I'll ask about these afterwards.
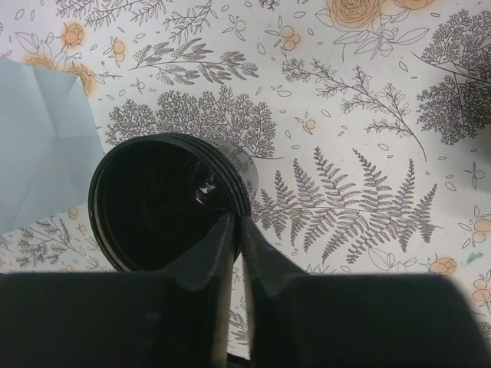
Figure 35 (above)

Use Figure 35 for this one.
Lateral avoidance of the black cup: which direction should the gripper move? right
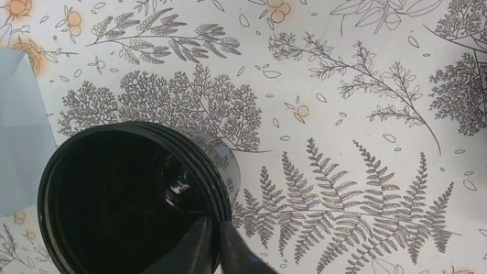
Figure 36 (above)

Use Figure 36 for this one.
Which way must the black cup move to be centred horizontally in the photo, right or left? right
